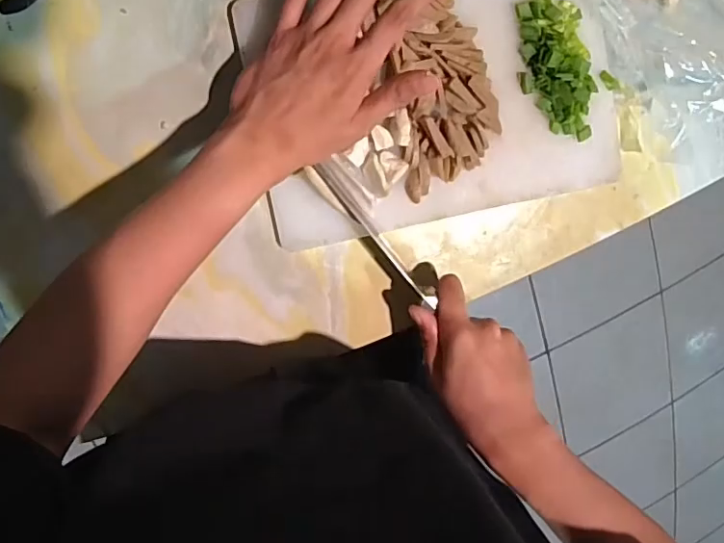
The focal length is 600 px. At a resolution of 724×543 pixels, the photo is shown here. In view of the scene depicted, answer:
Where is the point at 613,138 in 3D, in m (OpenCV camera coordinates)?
(0.215, -0.107, 0.462)

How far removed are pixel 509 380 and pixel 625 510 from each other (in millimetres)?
141

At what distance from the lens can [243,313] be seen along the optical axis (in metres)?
0.46

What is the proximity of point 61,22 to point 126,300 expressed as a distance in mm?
227

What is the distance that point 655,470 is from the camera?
1.71 metres

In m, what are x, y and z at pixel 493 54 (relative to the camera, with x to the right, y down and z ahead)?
(0.104, -0.162, 0.426)

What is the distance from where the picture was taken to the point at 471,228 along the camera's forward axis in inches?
18.48

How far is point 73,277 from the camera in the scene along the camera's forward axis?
0.990ft

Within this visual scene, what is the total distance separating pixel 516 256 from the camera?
483 mm

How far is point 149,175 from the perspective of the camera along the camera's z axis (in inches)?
16.47

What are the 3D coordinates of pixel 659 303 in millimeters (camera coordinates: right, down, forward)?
(871, 104, 1577)

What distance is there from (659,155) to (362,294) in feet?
0.98

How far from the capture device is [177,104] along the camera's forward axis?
40.6 centimetres

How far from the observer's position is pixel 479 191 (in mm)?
454

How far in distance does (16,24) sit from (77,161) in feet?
0.40

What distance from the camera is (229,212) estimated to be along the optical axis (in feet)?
1.18
